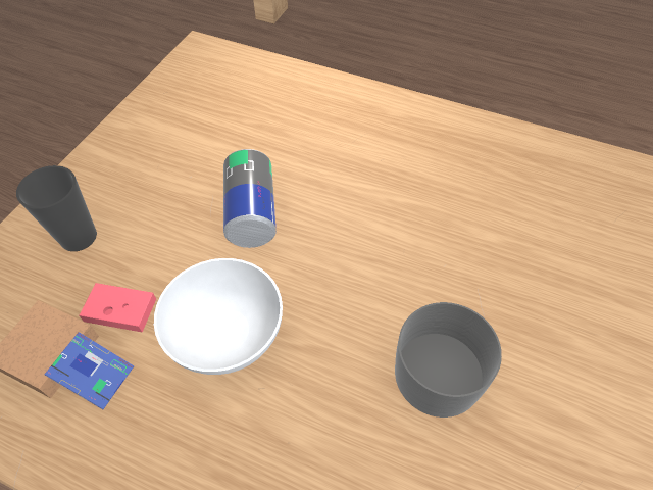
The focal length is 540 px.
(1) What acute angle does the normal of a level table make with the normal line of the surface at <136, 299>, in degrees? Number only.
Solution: 0
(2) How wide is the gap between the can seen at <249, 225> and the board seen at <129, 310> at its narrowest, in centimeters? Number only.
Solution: 11.1
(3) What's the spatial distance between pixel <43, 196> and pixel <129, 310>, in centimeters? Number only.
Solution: 18.8
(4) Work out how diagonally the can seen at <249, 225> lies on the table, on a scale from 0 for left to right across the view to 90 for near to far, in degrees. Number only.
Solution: 84
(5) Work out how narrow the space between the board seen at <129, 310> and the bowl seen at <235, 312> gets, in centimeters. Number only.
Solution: 3.6
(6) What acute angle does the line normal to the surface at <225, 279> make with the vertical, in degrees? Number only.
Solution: 56
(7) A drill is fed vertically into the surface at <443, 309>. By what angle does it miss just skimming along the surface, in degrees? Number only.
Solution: 1
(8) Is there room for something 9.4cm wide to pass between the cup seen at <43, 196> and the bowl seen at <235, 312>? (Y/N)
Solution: Y
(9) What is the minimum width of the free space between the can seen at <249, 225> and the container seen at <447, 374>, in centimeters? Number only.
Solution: 20.9
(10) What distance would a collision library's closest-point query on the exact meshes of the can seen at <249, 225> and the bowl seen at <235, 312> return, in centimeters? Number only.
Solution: 4.6
